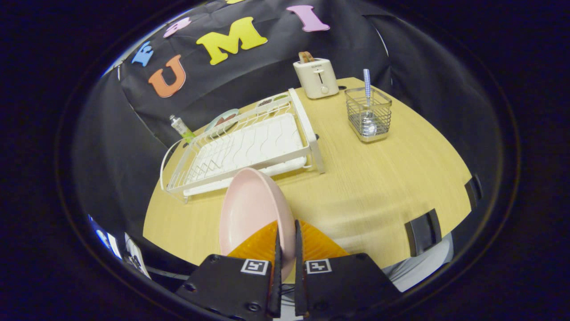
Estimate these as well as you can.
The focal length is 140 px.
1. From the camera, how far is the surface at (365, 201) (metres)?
approximately 0.197 metres
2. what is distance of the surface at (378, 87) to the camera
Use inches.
approximately 26.2 inches
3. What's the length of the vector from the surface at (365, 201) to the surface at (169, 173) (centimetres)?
approximately 81.5 centimetres
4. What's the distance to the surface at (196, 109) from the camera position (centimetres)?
approximately 71.8 centimetres
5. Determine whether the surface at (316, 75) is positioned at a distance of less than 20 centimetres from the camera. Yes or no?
no
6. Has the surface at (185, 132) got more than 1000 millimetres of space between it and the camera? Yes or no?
no
